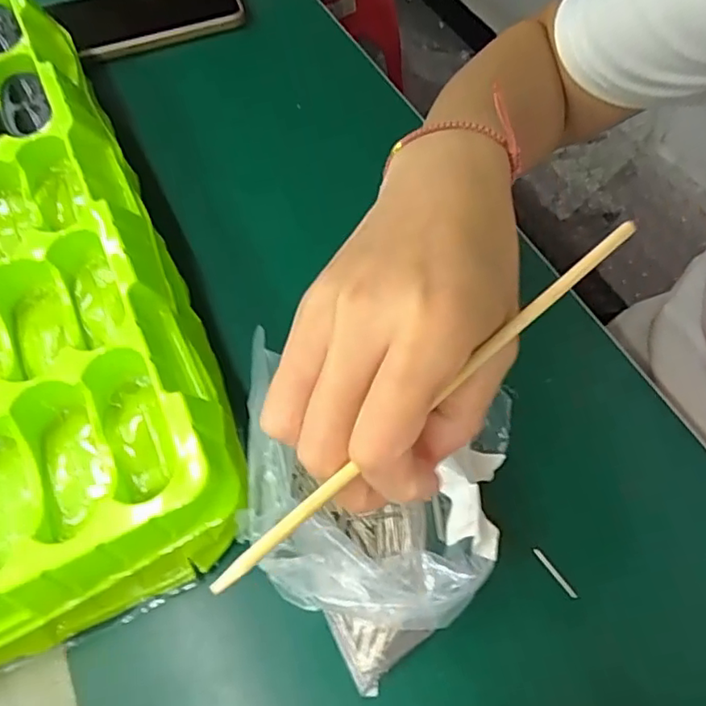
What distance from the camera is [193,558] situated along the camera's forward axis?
0.25 metres

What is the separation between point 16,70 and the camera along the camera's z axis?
1.189 feet

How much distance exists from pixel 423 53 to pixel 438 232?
148.4 centimetres

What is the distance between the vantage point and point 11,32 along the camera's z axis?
1.239 ft

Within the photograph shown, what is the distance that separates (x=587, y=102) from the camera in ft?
1.14

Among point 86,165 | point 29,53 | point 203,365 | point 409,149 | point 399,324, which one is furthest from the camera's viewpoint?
point 29,53

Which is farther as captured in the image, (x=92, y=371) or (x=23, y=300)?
(x=23, y=300)

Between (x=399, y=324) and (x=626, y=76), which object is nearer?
(x=399, y=324)

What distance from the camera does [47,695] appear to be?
246 mm

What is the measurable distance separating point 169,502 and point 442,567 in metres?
0.11

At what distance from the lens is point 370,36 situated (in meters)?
1.09

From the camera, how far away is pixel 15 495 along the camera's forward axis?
0.25 metres

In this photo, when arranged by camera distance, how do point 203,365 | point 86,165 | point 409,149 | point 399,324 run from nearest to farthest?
point 399,324, point 409,149, point 203,365, point 86,165

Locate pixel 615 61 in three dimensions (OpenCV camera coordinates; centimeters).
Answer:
(13.4, -14.9, 29.9)

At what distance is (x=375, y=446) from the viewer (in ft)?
0.56

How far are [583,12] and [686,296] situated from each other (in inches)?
7.42

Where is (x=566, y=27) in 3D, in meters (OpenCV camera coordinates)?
(0.114, -0.173, 0.313)

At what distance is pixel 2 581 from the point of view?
0.690 feet

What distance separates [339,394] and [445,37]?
1.60 m

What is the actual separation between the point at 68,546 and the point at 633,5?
34.0cm

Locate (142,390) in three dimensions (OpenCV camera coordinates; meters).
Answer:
(-0.098, 0.017, 0.273)

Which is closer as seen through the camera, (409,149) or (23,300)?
(409,149)

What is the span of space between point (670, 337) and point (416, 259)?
281mm
